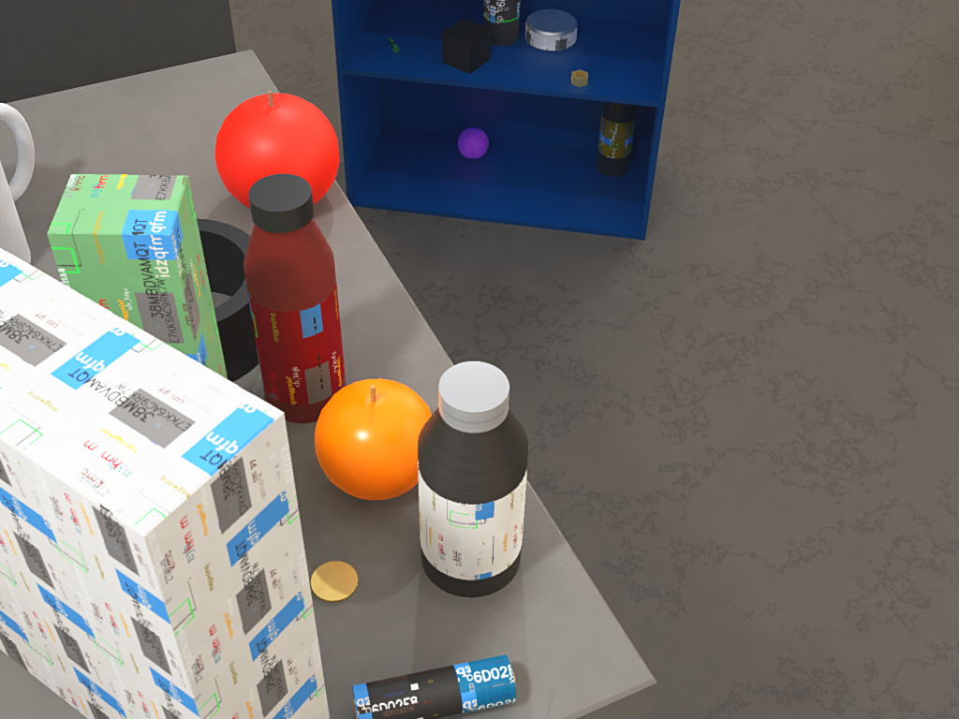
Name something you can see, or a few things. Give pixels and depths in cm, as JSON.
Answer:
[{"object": "bottle", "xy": [293, 300], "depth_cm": 58.4}]

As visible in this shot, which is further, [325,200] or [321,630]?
[325,200]

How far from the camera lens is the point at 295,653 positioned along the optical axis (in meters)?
0.459

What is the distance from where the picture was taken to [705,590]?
60.35 inches

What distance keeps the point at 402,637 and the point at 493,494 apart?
3.58 inches

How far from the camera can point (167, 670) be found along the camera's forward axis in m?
0.406

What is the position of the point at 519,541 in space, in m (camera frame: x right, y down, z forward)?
(0.019, 0.087, 0.563)

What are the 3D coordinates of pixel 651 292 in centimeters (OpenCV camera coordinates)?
(28.2, -11.0, 194.1)

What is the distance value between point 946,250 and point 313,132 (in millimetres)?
1581

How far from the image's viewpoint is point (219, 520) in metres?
0.371

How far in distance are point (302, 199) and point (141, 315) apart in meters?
0.109

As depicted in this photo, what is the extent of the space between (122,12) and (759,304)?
1231mm

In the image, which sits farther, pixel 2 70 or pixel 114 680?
pixel 2 70

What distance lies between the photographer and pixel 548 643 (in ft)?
1.814

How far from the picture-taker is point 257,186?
0.567 m

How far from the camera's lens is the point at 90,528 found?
14.37 inches

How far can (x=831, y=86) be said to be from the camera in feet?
7.848

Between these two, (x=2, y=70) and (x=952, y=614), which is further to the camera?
(x=952, y=614)
